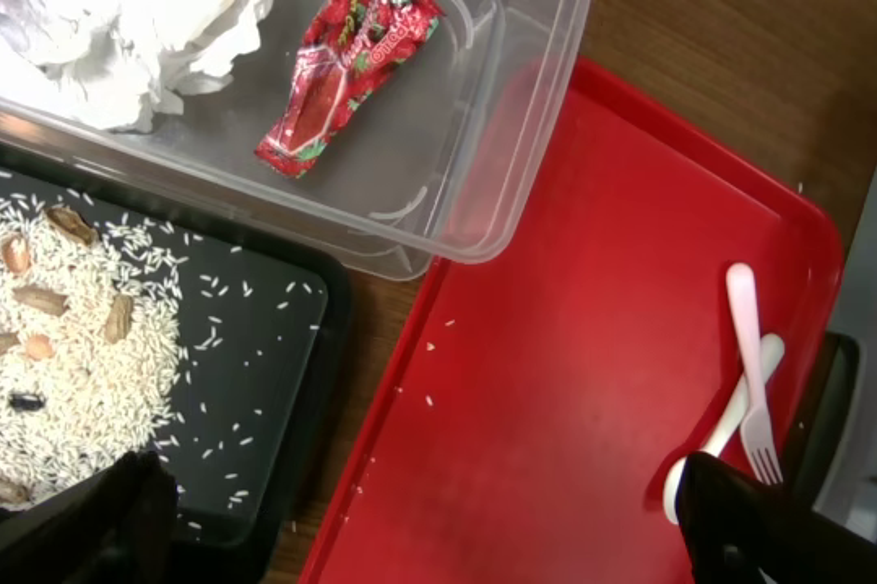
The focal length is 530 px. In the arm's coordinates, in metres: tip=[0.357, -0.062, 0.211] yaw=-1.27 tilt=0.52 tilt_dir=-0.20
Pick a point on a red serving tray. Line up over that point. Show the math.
Red serving tray: pixel (564, 372)
Going straight down, the gripper lands at: (326, 350)
Gap right in the picture ≈ 0.155 m
Gap up in the picture ≈ -0.018 m
Picture right, in the arm's axes = (cos(yaw), sin(yaw)) = (cos(-1.27), sin(-1.27)) = (0.296, -0.955)
Picture up, in the arm's axes = (-sin(yaw), cos(yaw)) = (0.955, 0.296)
Move = gap right * picture right + gap up * picture up = 0.155 * (0.296, -0.955) + (-0.018) * (0.955, 0.296) = (0.029, -0.153) m
Goal = tip + move = (0.357, -0.062) + (0.029, -0.153) = (0.386, -0.215) m
Distance to move = sqrt(0.029^2 + (-0.153)^2) = 0.156 m
Lined up before moving (within 0.02 m)? 0.156 >= 0.02, so no
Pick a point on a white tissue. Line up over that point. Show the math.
White tissue: pixel (95, 59)
Going straight down, the gripper lands at: (326, 350)
Gap right in the picture ≈ -0.113 m
Gap up in the picture ≈ 0.144 m
Picture right, in the arm's axes = (cos(yaw), sin(yaw)) = (cos(-1.27), sin(-1.27)) = (0.296, -0.955)
Picture up, in the arm's axes = (-sin(yaw), cos(yaw)) = (0.955, 0.296)
Move = gap right * picture right + gap up * picture up = -0.113 * (0.296, -0.955) + 0.144 * (0.955, 0.296) = (0.104, 0.151) m
Goal = tip + move = (0.357, -0.062) + (0.104, 0.151) = (0.461, 0.089) m
Distance to move = sqrt(0.104^2 + 0.151^2) = 0.183 m
Lined up before moving (within 0.02 m)? 0.183 >= 0.02, so no
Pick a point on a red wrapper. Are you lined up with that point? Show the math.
Red wrapper: pixel (366, 33)
Going straight down, the gripper lands at: (326, 350)
Gap right in the picture ≈ 0.018 m
Gap up in the picture ≈ 0.177 m
Picture right, in the arm's axes = (cos(yaw), sin(yaw)) = (cos(-1.27), sin(-1.27)) = (0.296, -0.955)
Picture up, in the arm's axes = (-sin(yaw), cos(yaw)) = (0.955, 0.296)
Move = gap right * picture right + gap up * picture up = 0.018 * (0.296, -0.955) + 0.177 * (0.955, 0.296) = (0.174, 0.035) m
Goal = tip + move = (0.357, -0.062) + (0.174, 0.035) = (0.531, -0.027) m
Distance to move = sqrt(0.174^2 + 0.035^2) = 0.177 m
Lined up (within 0.02 m)? 0.177 >= 0.02, so no
